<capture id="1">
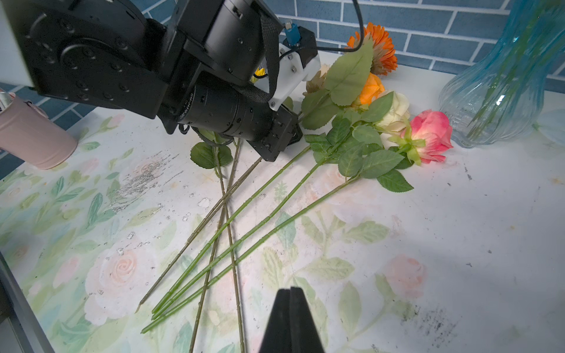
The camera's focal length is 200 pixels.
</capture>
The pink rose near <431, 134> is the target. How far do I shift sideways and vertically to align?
207 mm right, 20 mm up
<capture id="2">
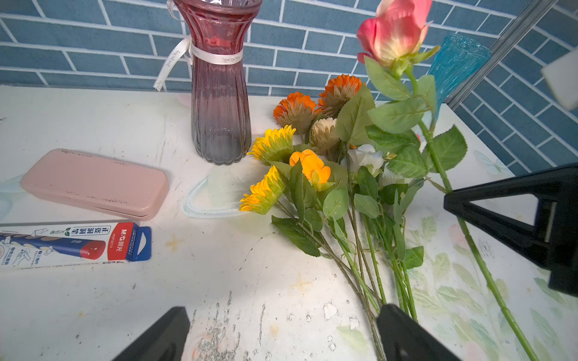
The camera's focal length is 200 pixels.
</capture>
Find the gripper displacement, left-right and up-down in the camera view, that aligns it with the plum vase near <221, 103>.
85 mm left, 65 mm up
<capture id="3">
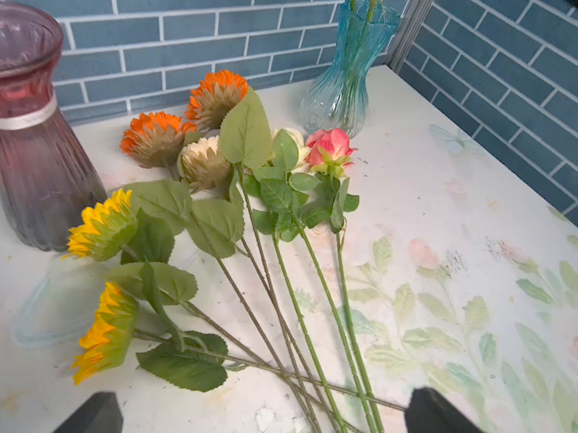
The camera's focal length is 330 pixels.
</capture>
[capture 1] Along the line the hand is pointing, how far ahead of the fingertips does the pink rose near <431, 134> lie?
223 mm
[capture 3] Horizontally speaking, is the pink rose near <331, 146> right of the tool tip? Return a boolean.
True
